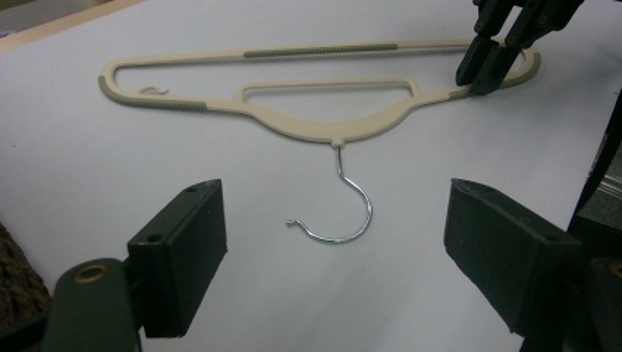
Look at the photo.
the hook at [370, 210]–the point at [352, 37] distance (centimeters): 22
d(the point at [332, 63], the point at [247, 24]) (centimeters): 12
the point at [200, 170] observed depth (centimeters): 22
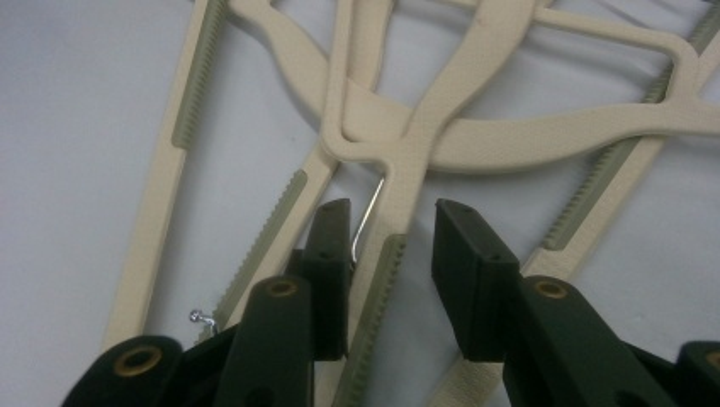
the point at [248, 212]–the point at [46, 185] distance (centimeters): 8
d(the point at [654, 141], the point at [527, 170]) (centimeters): 4
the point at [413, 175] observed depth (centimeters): 12
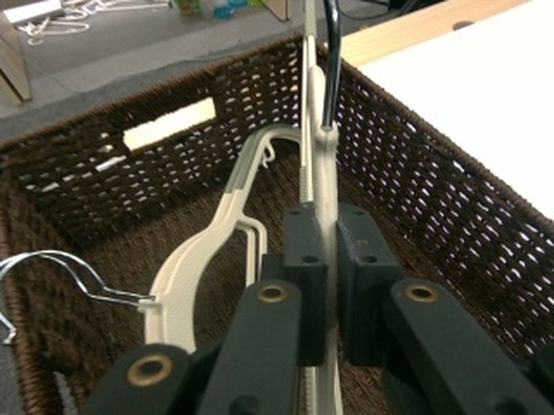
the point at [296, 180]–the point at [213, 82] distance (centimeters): 12
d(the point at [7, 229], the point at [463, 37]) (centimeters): 55
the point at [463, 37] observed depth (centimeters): 50
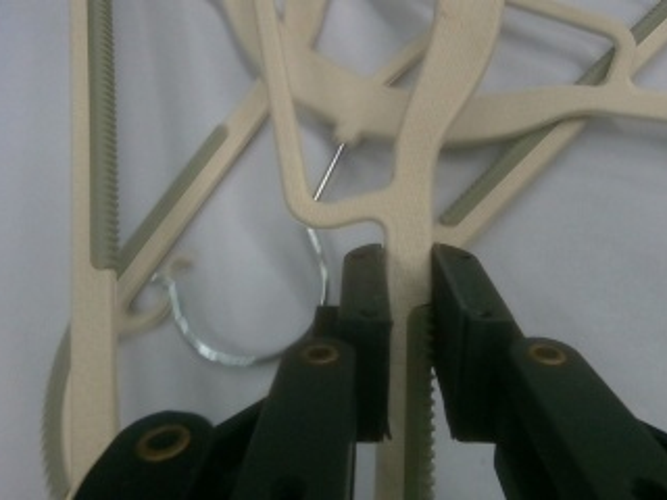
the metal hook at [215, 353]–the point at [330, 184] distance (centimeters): 7
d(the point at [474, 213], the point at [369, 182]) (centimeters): 4
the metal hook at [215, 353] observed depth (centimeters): 14
